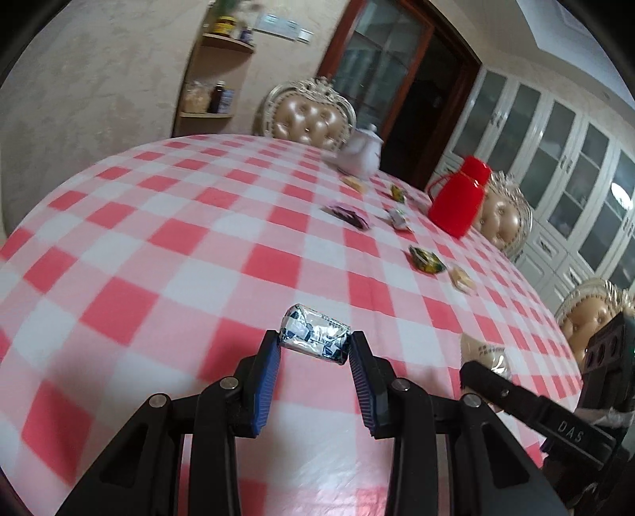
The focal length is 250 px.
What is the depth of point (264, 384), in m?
0.086
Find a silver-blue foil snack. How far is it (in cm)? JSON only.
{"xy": [309, 332], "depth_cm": 11.4}
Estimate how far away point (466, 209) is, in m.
0.549
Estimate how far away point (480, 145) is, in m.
1.587
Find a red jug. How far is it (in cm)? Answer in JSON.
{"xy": [455, 206], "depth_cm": 56.2}
